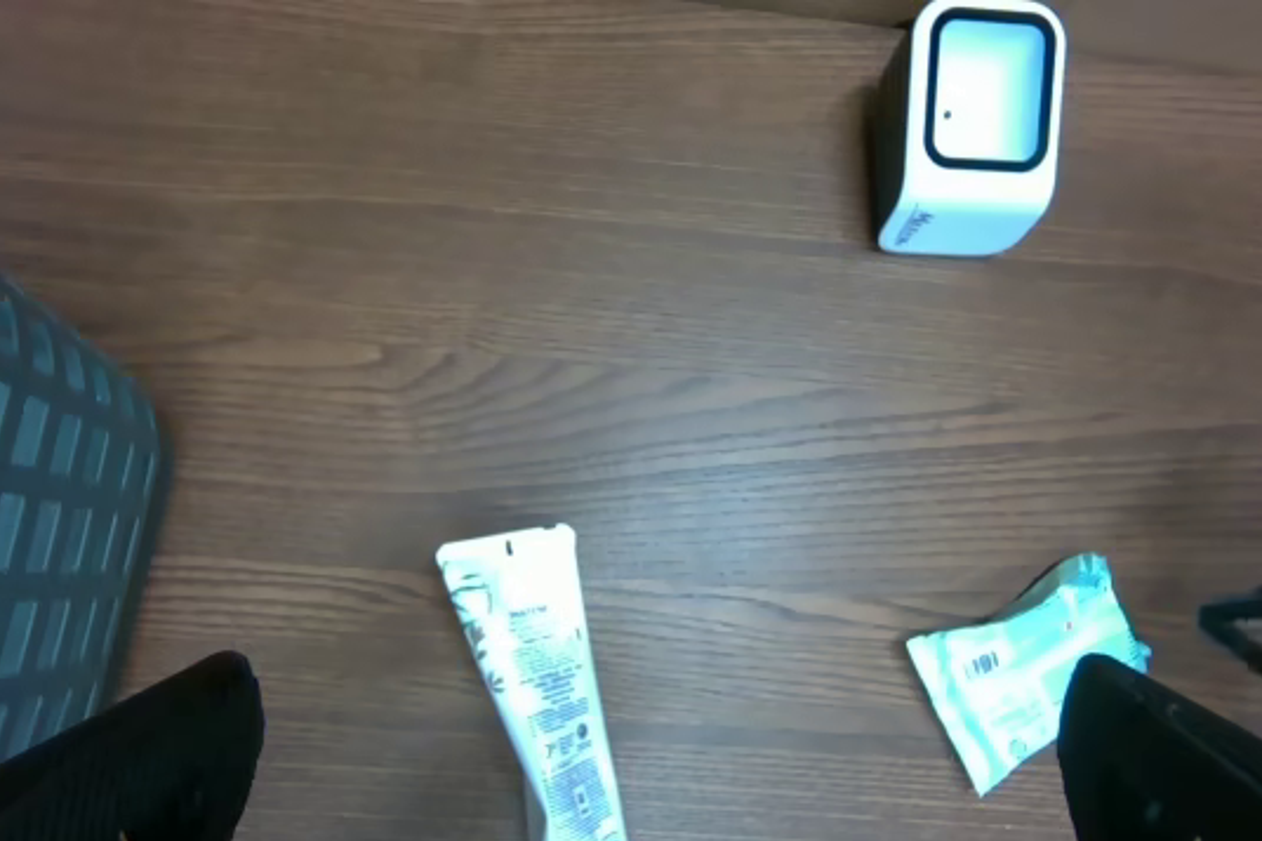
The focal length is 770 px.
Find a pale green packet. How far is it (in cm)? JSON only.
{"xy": [992, 667], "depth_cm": 40.6}
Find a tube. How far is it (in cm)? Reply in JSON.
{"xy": [512, 568], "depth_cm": 38.7}
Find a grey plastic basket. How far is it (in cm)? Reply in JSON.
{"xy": [29, 455], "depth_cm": 26.7}
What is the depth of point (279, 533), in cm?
40.5
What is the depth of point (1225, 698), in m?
0.44
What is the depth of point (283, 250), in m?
0.44
